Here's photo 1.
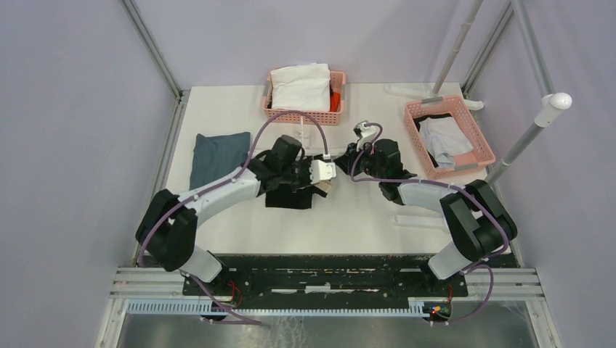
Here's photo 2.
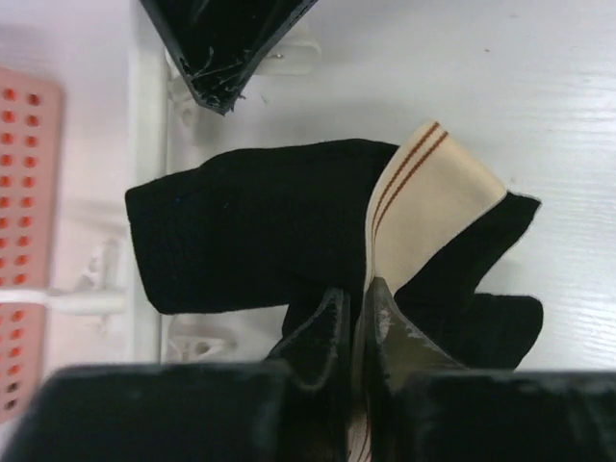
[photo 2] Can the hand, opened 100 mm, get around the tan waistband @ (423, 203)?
Yes.
